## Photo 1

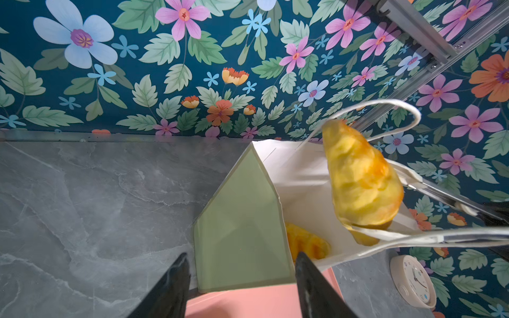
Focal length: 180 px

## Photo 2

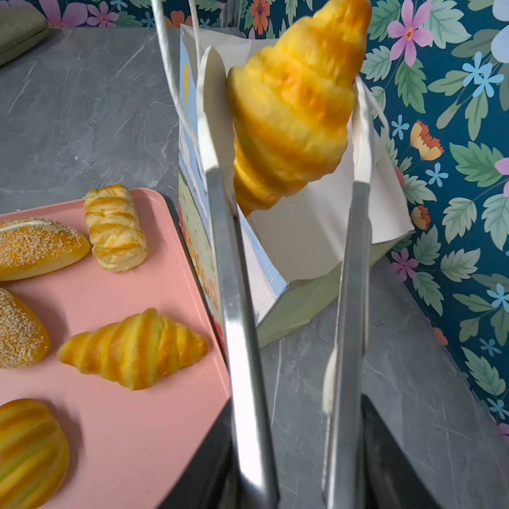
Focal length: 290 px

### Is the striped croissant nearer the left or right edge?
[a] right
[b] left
[b]

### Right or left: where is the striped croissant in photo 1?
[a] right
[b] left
[a]

